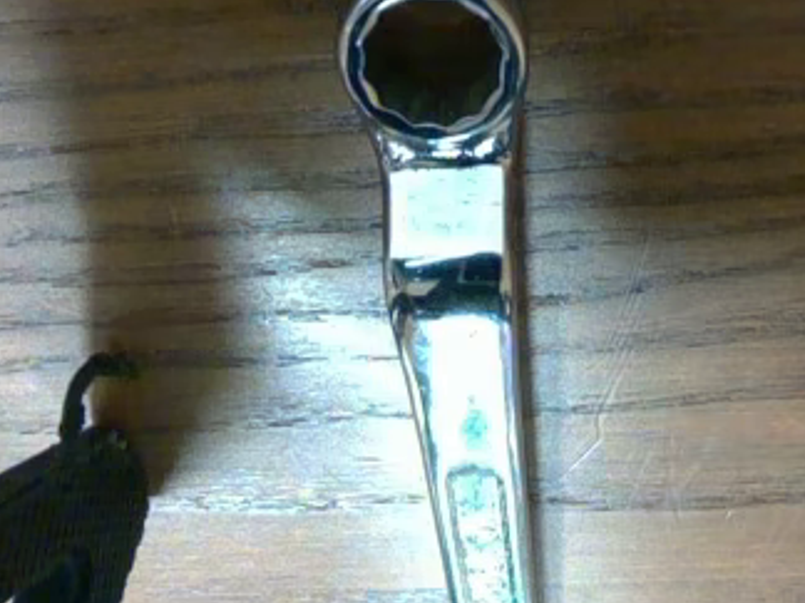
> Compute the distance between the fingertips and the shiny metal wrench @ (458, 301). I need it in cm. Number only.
3.4
